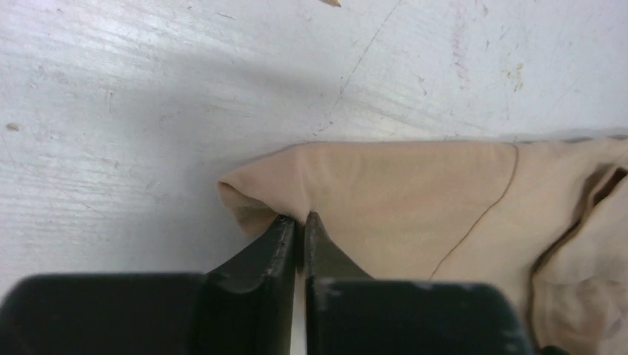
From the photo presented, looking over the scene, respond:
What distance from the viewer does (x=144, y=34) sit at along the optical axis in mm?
112

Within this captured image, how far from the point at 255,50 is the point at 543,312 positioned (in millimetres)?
286

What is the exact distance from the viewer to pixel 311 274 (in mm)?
77

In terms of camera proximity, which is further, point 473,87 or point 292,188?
point 473,87

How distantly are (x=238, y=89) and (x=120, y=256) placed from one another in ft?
0.27

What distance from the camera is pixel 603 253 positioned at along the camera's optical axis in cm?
25.4

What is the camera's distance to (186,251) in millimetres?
139

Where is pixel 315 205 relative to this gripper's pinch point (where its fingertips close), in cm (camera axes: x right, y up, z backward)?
(0.6, 0.5, -0.5)

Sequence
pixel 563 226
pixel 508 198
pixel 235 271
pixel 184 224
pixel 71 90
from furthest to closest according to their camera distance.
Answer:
pixel 563 226
pixel 508 198
pixel 184 224
pixel 71 90
pixel 235 271

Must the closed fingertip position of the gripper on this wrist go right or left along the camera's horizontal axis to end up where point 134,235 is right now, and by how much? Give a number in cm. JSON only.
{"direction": "left", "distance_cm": 6.7}

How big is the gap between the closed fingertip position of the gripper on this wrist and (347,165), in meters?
0.03

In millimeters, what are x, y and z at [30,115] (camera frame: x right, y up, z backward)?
(-94, 22, -106)

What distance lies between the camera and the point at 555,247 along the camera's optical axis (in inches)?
9.43

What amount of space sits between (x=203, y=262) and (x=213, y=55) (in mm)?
88

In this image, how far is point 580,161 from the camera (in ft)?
0.70

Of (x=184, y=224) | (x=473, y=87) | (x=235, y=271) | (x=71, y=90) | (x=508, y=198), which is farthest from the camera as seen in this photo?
(x=508, y=198)

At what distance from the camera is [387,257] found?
0.18 m

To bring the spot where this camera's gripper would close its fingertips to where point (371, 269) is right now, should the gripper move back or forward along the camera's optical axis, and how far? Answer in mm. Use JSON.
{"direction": "forward", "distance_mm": 32}

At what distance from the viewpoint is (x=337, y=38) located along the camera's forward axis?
0.14 meters

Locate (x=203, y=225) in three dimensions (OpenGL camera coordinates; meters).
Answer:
(-0.047, -0.019, -0.139)

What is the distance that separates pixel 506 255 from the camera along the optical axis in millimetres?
224

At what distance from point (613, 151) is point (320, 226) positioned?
0.23 m

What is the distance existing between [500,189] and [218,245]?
0.17 metres

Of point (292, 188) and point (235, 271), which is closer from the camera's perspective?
point (235, 271)

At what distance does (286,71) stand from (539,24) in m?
0.16

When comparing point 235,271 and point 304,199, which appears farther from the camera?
point 304,199

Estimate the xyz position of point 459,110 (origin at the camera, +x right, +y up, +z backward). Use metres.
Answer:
(0.082, 0.040, -0.178)
